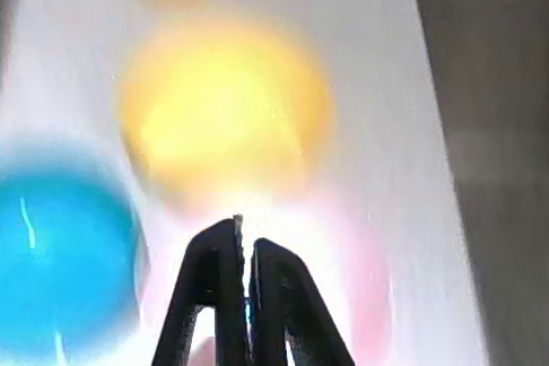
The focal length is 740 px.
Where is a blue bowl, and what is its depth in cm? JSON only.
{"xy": [22, 241], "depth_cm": 41.1}
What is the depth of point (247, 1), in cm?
50.0
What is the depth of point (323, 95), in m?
0.417
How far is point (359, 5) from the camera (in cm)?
49.8
